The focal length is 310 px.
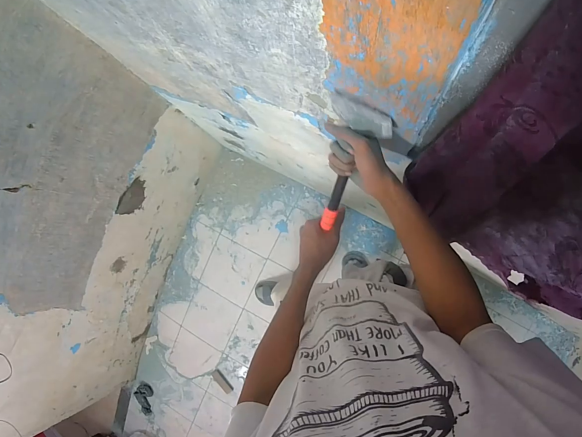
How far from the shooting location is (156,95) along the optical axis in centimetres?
100.1

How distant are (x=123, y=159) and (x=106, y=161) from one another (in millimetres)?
86

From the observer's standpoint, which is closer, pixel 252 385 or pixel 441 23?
pixel 441 23

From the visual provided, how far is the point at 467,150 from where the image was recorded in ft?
0.92

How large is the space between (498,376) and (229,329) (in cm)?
154.7

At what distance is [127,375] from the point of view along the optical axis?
5.066 ft

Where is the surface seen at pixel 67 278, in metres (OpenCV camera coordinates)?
(-0.838, 0.197, 0.902)

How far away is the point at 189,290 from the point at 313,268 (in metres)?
1.31

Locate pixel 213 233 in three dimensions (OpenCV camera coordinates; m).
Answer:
(-0.431, 0.076, 1.659)

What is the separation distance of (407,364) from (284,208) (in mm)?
1347

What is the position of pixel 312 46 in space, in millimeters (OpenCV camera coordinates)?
(22, -213, 336)

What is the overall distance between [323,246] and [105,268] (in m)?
1.03

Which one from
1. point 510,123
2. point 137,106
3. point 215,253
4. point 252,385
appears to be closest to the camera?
point 510,123

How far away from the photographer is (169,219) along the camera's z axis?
57.97 inches

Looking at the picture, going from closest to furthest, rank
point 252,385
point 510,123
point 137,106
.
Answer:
point 510,123 → point 252,385 → point 137,106

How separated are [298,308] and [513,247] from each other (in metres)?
0.50

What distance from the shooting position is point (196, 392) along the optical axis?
157.4 cm

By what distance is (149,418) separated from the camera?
156.6 cm

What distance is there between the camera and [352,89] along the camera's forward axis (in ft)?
1.29

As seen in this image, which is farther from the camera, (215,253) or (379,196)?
(215,253)

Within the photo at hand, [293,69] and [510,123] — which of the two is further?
[293,69]

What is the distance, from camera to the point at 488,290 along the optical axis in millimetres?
1385

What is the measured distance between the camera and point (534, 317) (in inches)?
50.20
